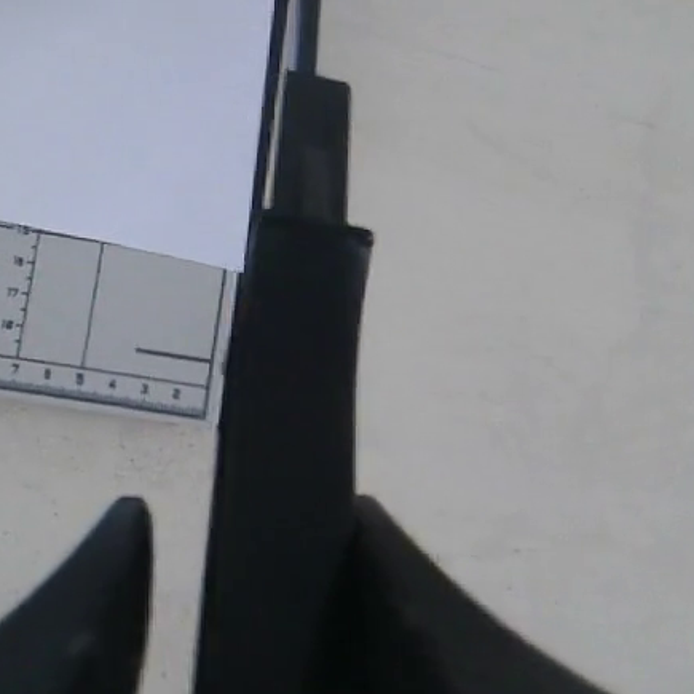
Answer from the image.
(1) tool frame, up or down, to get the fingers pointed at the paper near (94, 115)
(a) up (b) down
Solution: (a) up
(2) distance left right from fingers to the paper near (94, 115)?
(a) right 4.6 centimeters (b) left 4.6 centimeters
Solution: (b) left 4.6 centimeters
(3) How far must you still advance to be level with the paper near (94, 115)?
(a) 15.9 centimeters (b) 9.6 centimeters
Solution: (a) 15.9 centimeters
